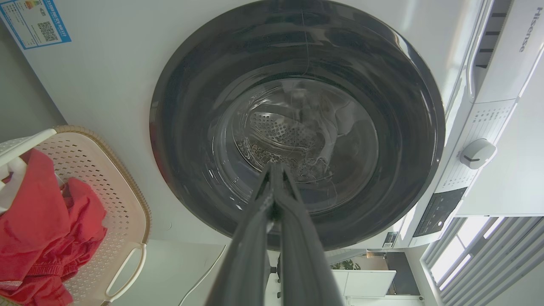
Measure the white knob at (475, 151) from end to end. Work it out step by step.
Physical size ≈ 4.6 cm
Endpoints: (469, 144), (486, 162)
Apparent size = √((486 − 469)² + (162 − 144)²) = 25 px
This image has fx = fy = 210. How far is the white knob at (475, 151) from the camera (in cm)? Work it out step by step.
Distance = focal length × physical size ÷ apparent size = 210 × 4.6 ÷ 25 = 38.6 cm
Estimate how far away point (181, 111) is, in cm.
32.7
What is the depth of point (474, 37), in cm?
27.0
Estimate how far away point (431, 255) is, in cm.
250.7
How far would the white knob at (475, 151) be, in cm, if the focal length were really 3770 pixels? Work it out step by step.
Distance = focal length × physical size ÷ apparent size = 3770 × 4.6 ÷ 25 = 693.7 cm
